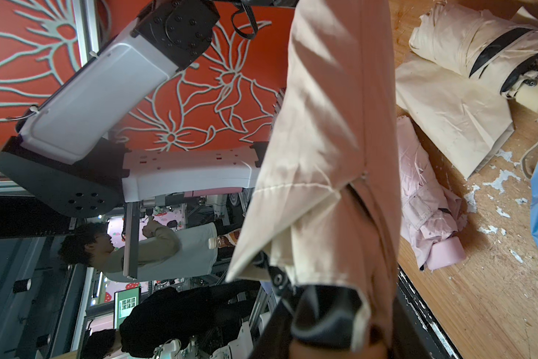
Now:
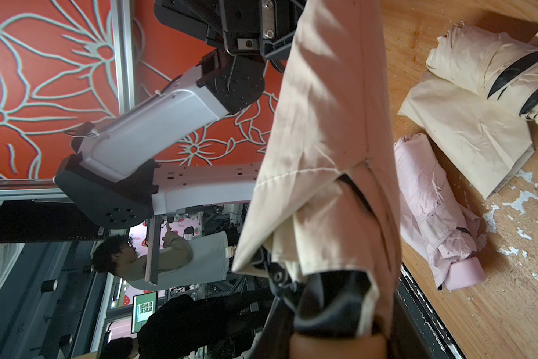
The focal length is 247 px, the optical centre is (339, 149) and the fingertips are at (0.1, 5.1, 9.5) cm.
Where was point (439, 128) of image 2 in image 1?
[421, 109]
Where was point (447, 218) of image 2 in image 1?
[429, 199]
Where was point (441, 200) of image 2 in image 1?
[423, 181]
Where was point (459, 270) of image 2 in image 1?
[441, 250]
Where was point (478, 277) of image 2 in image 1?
[458, 256]
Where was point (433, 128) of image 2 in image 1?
[416, 110]
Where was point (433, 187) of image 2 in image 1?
[415, 168]
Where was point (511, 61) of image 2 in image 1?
[492, 38]
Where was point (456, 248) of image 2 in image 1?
[437, 229]
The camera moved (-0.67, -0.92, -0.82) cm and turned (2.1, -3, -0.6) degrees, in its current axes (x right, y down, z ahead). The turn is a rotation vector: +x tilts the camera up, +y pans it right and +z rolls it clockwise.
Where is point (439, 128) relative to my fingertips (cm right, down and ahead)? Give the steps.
Match in image 1: (421, 109)
Lens distortion: small
Without the rotation = (421, 109) rotated by (-2.1, 3, 0.6) degrees = (436, 119)
Disparity in y = 119 - 128 = -9 px, too small to triangulate
Depth by eye ≈ 31.3 cm
Right of the camera ≈ 12.7 cm
Down from the camera ≈ -2.4 cm
From the fingertips = (right, down, depth) - fingertips = (12.7, -2.4, 31.3) - (0.1, 5.1, 9.5) = (12.6, -7.5, 21.8) cm
Between the fingers? no
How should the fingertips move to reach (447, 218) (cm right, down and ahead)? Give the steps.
Match in image 1: (429, 199)
Lens distortion: small
Without the rotation = (429, 199) rotated by (-2.1, 3, 0.6) degrees = (444, 211)
Disparity in y = 211 - 218 = -7 px, too small to triangulate
Depth by eye ≈ 28.7 cm
Right of the camera ≈ 12.6 cm
Down from the camera ≈ 7.5 cm
From the fingertips = (right, down, depth) - fingertips = (12.6, 7.5, 28.7) - (0.1, 5.1, 9.5) = (12.5, 2.4, 19.2) cm
Between the fingers? no
